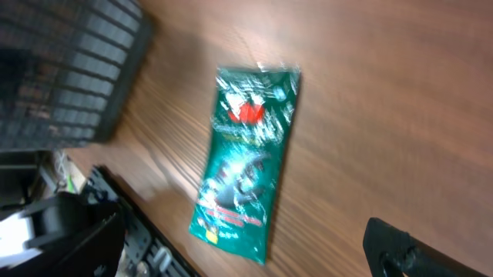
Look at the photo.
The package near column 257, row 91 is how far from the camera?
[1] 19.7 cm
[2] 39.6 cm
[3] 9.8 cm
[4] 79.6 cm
[2] 39.6 cm
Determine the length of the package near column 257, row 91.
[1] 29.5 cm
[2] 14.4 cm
[1] 29.5 cm
